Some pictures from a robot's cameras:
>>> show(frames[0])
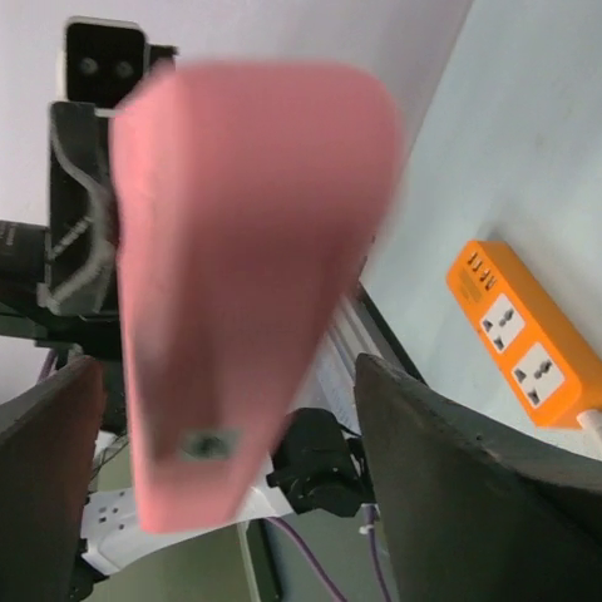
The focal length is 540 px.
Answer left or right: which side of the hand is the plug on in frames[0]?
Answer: right
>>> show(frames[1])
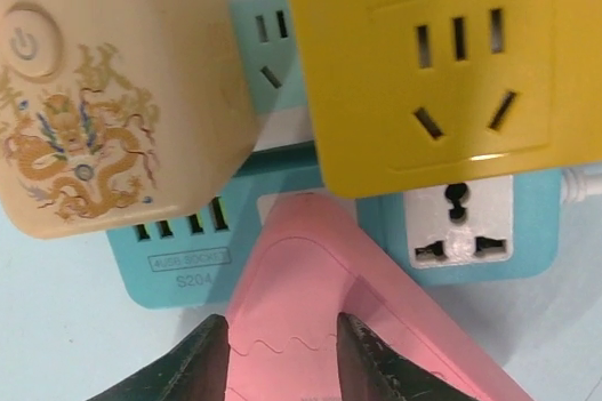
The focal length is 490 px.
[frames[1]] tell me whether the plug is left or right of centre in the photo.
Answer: right
